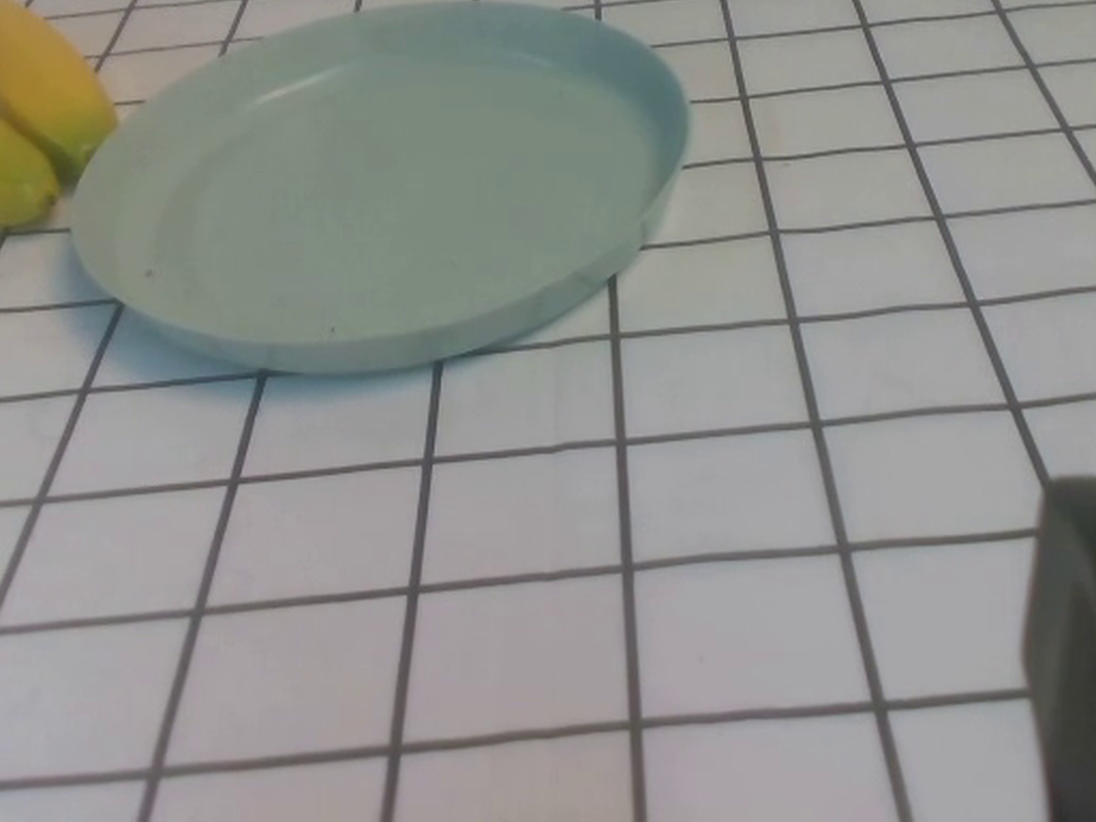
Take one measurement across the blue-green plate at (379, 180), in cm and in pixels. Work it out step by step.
Real span ≈ 19.5 cm
Edges: (73, 248), (687, 133)
Span in the image = √((687 − 73)² + (248 − 133)²) = 625 px
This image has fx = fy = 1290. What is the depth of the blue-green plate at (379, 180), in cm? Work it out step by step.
Depth = focal length × real span / span in the image = 1290 × 19.5 / 625 = 40.2 cm
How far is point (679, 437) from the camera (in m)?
0.34
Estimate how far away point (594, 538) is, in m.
0.32
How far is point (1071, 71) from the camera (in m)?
0.47
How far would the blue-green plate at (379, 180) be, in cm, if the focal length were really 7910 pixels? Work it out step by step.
Depth = focal length × real span / span in the image = 7910 × 19.5 / 625 = 246.8 cm
